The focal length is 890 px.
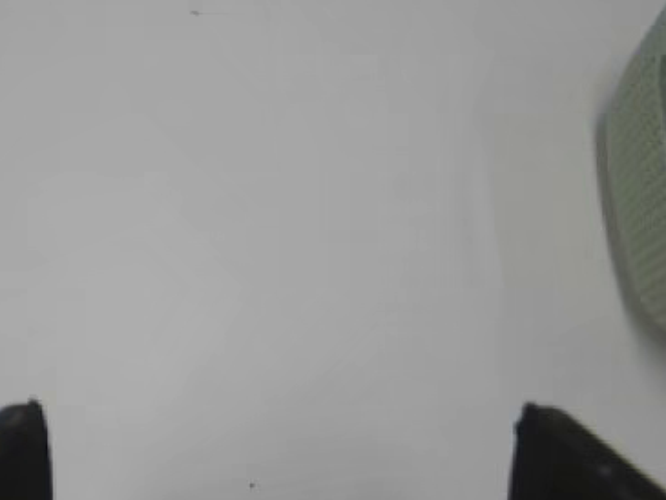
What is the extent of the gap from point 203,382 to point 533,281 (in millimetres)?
150

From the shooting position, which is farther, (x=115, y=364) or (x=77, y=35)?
(x=77, y=35)

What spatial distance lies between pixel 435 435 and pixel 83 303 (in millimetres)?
155

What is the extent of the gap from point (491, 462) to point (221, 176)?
0.545 ft

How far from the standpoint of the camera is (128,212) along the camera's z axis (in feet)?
1.265

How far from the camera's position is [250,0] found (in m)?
0.433

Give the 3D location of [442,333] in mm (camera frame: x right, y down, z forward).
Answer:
(46, 35, 386)

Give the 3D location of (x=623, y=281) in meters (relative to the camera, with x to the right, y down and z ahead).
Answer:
(0.126, 0.014, 0.405)

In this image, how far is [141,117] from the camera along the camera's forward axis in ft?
1.319

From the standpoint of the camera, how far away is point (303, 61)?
16.74 inches

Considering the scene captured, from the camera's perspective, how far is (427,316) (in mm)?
388

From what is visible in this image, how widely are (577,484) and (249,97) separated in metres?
0.335

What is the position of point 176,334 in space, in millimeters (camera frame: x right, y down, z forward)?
(-65, 35, 370)

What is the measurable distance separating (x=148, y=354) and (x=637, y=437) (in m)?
0.204

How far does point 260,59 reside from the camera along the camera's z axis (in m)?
0.422

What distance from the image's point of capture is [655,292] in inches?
14.75

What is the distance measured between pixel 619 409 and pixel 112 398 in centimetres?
20.9

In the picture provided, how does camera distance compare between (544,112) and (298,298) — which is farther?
(544,112)

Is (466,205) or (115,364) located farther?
(466,205)

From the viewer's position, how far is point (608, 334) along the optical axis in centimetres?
39.6

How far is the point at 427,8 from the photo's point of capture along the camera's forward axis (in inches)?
17.55
